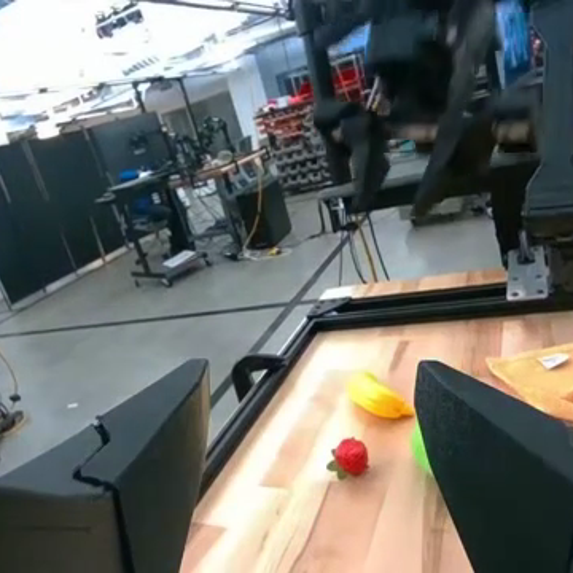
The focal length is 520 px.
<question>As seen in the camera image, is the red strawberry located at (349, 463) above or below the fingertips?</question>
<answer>below</answer>
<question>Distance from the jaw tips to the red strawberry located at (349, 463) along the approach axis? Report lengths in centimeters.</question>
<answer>31.0</answer>
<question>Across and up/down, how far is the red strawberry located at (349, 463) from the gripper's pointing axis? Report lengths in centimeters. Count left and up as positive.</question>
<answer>-6.7, -26.7</answer>
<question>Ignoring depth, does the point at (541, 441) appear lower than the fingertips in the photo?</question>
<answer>yes</answer>
